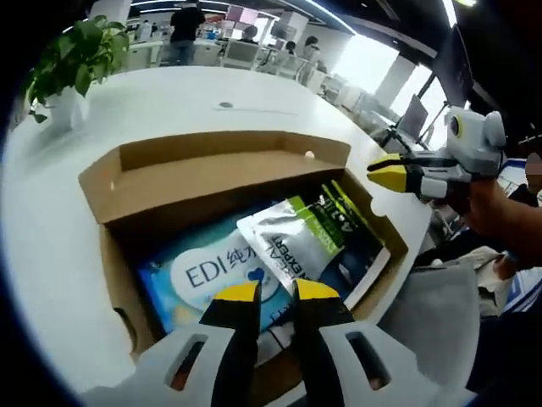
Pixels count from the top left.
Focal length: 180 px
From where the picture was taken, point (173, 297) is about 5 inches away.
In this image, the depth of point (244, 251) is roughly 6 inches.
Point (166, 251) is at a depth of 6 inches.
